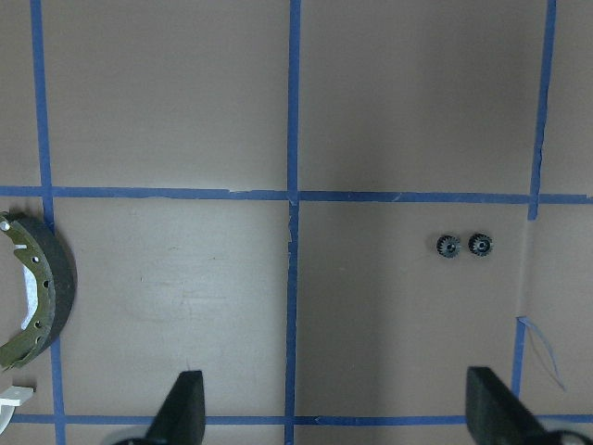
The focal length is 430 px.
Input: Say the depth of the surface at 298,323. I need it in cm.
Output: 44.3 cm.
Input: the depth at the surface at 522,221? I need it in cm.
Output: 43.5 cm.
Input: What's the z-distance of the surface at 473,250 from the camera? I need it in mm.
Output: 432 mm.
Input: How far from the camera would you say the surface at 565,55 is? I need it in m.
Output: 0.414 m.
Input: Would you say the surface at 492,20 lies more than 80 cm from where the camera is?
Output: No.
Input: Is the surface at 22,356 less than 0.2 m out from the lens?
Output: No.
